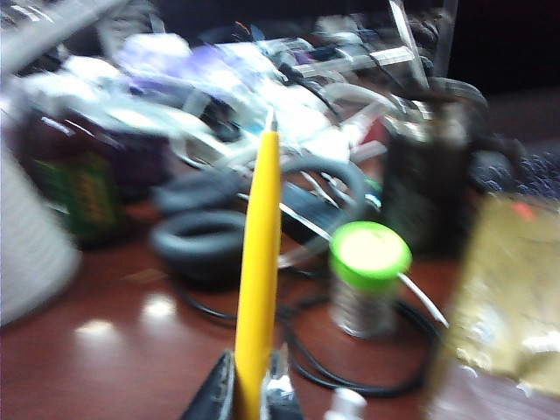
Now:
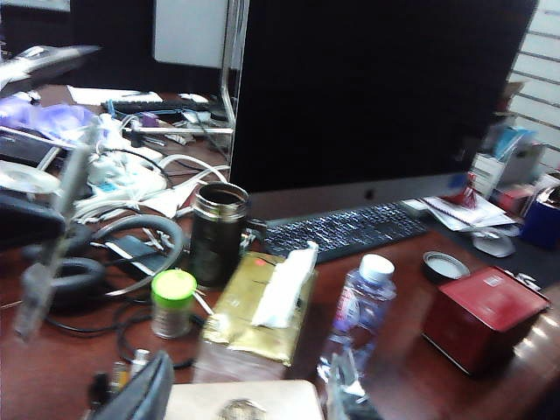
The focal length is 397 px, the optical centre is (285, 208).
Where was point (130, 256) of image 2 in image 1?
[291, 209]
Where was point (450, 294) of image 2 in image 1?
out of view
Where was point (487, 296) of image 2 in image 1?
out of view
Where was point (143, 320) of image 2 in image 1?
[316, 304]
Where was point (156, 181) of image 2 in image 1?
[315, 119]
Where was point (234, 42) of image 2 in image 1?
out of view
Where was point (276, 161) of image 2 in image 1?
[523, 34]
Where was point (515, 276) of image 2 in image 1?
out of view
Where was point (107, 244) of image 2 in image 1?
hidden
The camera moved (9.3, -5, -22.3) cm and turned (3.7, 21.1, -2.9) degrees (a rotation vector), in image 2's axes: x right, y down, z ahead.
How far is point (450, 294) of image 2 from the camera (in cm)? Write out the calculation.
In image 1: out of view, so can't triangulate
Depth ≈ 57.7 cm
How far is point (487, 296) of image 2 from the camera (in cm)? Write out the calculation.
In image 1: out of view, so can't triangulate
Depth ≈ 59.2 cm
